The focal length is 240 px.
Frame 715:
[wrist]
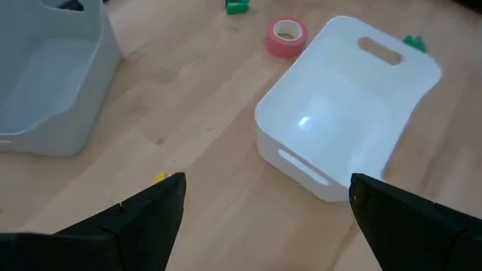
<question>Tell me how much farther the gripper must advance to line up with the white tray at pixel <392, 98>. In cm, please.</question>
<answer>23.2</answer>
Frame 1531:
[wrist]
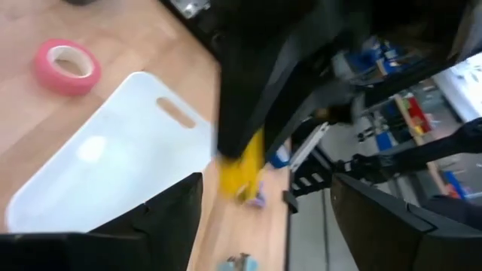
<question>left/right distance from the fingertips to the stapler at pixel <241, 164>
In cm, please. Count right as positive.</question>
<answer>-1.1</answer>
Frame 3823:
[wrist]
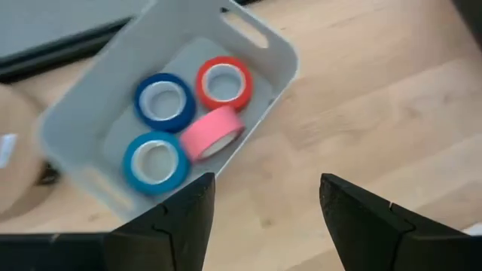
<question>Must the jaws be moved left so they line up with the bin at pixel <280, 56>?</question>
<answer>Nope.</answer>
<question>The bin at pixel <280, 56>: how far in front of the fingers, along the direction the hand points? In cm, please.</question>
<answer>13.4</answer>
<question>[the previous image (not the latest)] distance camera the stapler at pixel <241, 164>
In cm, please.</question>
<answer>11.2</answer>
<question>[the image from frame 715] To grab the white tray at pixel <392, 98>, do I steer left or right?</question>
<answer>right</answer>
